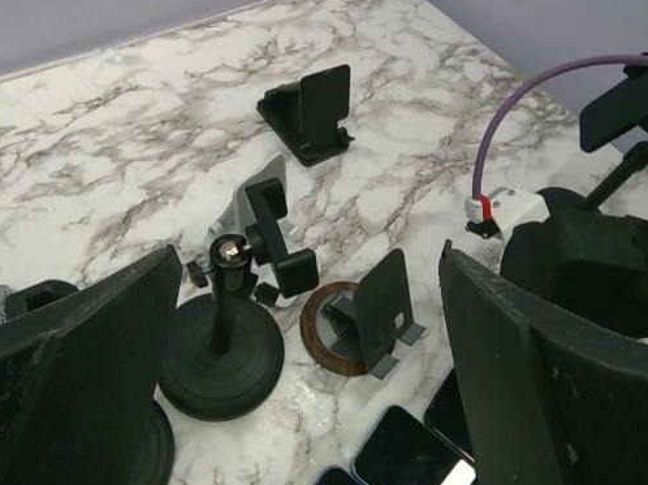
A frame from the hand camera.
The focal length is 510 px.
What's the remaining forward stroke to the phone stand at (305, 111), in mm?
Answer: 352mm
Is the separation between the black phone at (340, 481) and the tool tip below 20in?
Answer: yep
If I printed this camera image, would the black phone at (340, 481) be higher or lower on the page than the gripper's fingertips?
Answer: lower
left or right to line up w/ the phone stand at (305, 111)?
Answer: left
